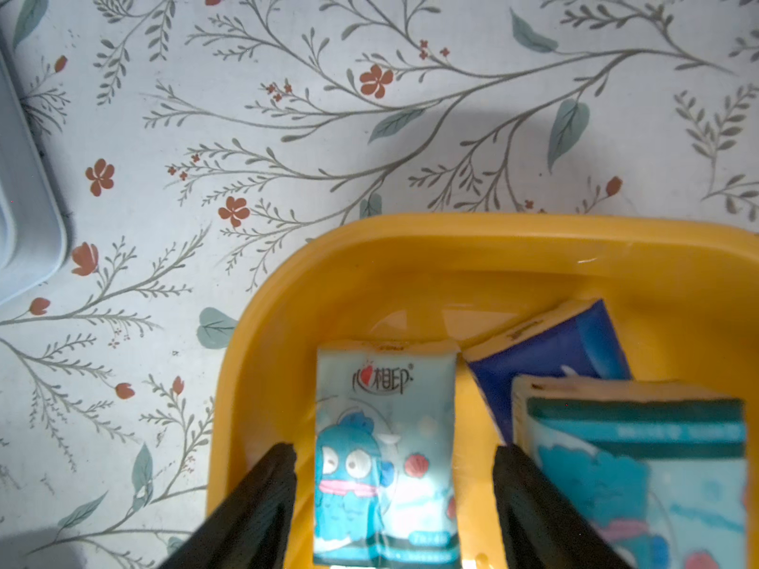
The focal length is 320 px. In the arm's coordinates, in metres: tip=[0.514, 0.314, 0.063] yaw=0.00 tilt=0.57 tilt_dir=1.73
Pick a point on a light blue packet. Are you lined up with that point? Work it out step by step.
Light blue packet: pixel (381, 403)
Where the gripper would land: (403, 449)
Gap right in the picture: about -0.007 m
Gap up in the picture: about 0.013 m
Picture right, in the arm's axes = (cos(yaw), sin(yaw)) = (cos(0.00), sin(0.00)) = (1.000, 0.000)
Picture up, in the arm's axes = (-sin(yaw), cos(yaw)) = (0.000, 1.000)
Move = gap right * picture right + gap up * picture up = -0.007 * (1.000, 0.000) + 0.013 * (0.000, 1.000) = (-0.007, 0.013) m
New position = tip + move = (0.514, 0.314) + (-0.007, 0.013) = (0.507, 0.327) m
Distance to move = sqrt((-0.007)^2 + 0.013^2) = 0.015 m
Lined up (within 0.02 m)? 0.015 < 0.02, so yes
